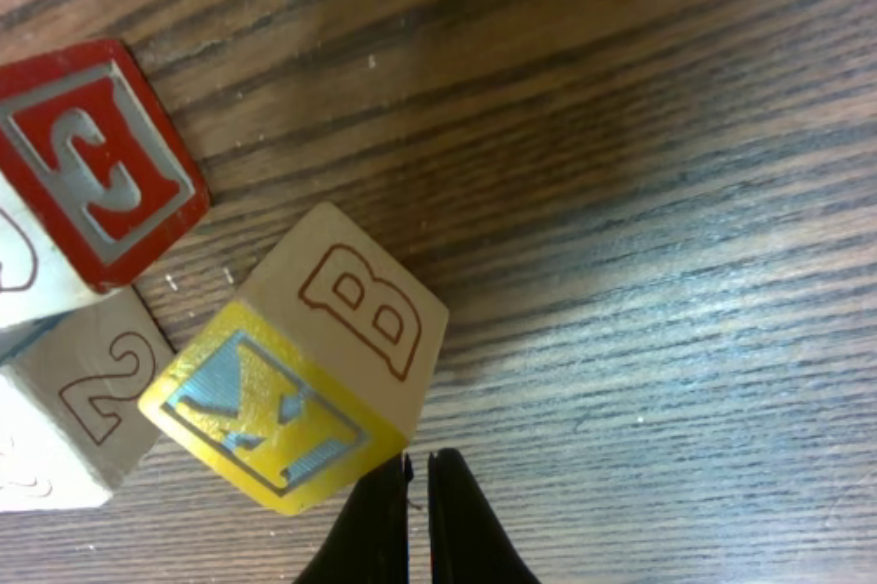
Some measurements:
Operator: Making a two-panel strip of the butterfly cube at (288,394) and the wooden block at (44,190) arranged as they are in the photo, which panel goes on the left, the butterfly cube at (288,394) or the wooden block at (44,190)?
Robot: the wooden block
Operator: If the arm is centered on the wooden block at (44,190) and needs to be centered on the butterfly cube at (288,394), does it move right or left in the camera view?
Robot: right
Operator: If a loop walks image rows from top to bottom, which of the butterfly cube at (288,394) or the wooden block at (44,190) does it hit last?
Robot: the butterfly cube
